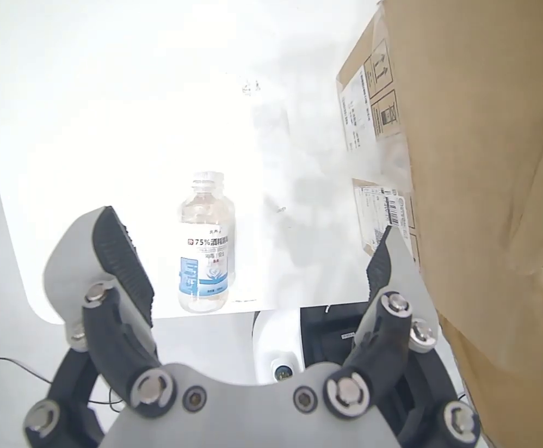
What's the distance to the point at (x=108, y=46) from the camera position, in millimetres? 321 millimetres
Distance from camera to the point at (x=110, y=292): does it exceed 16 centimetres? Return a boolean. false
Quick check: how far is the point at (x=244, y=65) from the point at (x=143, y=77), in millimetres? 138 millimetres
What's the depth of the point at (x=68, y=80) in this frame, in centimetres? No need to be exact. 33 centimetres
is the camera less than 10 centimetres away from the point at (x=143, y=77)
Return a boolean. false
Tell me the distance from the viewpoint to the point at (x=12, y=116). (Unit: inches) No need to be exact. 13 inches
